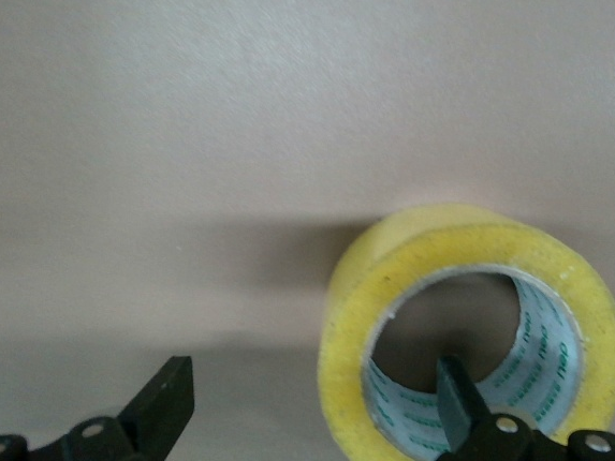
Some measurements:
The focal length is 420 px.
- TCP delta to the tape: 92 millimeters right, 1 millimeter down and 9 millimeters back
